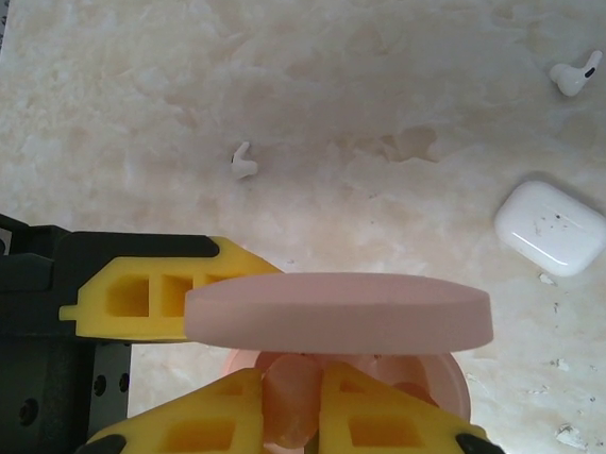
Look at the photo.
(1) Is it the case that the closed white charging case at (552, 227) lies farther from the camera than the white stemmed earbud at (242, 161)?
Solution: No
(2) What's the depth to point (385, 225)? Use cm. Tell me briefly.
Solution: Close to 31.4 centimetres.
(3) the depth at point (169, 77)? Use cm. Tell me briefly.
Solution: Roughly 40.4 centimetres from the viewpoint.
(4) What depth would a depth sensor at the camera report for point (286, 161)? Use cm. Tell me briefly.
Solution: 34.9 centimetres or so.
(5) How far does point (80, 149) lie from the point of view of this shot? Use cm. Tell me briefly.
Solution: 44.1 centimetres or so.
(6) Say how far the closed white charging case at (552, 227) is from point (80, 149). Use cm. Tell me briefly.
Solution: Estimated: 44.0 centimetres.
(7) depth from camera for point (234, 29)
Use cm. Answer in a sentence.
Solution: Point (234, 29) sits about 38.1 centimetres away.
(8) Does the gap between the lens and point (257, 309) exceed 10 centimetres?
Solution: No
